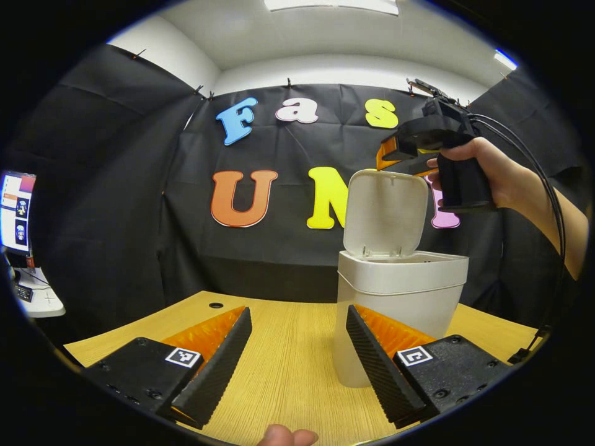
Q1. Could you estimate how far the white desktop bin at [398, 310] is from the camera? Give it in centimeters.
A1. 20.0 centimeters.

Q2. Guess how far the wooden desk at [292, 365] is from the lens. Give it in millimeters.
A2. 313 millimeters.

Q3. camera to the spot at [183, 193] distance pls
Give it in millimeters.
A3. 780 millimeters.

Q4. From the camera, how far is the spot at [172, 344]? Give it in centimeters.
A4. 7.2 centimeters.

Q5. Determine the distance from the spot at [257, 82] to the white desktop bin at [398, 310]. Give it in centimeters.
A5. 137.9 centimeters.

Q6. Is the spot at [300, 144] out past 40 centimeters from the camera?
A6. Yes.

